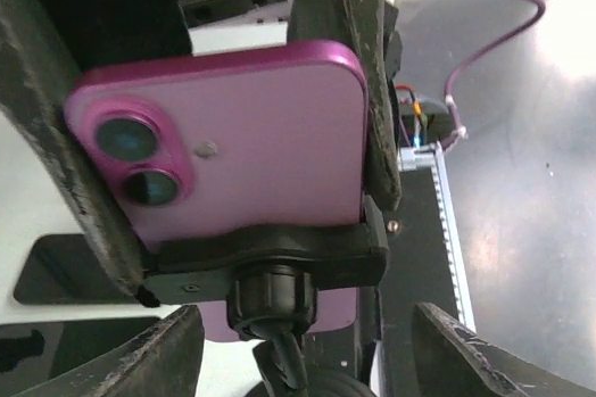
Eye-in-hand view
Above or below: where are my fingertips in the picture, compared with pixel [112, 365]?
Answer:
Above.
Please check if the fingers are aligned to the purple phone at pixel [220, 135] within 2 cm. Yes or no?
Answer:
no
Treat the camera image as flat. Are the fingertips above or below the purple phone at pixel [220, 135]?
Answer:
Below.
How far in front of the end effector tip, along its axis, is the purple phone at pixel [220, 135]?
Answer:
Roughly 1.6 cm.
